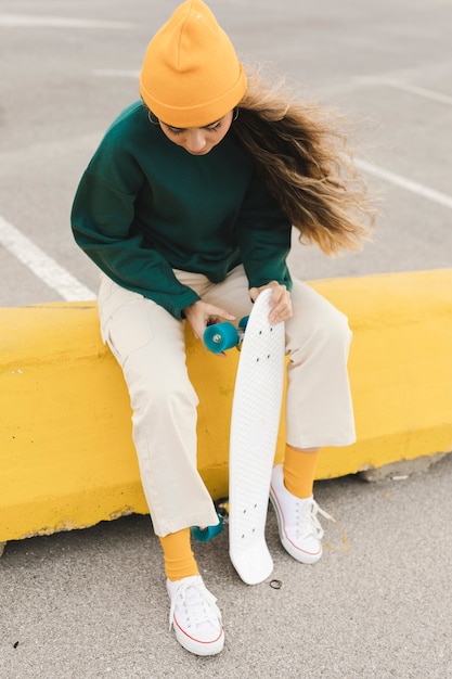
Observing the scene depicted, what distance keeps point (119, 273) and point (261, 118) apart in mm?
649

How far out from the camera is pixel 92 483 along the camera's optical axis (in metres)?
2.83

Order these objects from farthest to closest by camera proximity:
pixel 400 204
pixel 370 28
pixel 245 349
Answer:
pixel 370 28 → pixel 400 204 → pixel 245 349

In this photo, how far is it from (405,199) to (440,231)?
1.85 feet

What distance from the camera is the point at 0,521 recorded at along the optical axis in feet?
9.04

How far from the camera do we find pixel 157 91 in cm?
243

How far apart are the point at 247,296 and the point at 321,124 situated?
0.60 m

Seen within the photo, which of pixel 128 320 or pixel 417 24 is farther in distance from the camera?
pixel 417 24

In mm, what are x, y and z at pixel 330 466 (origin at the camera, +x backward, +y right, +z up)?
(-3199, 373, -456)

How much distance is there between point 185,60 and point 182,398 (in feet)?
3.03

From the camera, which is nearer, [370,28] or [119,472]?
[119,472]

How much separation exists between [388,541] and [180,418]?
3.16ft

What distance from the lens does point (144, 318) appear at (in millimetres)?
2703

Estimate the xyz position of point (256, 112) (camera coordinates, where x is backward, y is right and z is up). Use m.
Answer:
(-2.74, 0.09, 0.70)

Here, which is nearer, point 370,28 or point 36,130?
point 36,130

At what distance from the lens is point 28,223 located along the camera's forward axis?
5.37 metres

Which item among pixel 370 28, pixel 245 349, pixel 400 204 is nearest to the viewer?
pixel 245 349

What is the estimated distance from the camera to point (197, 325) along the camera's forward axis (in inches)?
107

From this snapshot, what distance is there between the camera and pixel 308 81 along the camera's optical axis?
8961 millimetres

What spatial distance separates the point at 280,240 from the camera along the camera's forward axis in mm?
2949

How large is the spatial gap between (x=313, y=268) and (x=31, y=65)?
16.9 ft

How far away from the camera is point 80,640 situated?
8.33 ft

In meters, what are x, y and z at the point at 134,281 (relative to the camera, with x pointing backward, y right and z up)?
(-2.74, -0.28, 0.18)
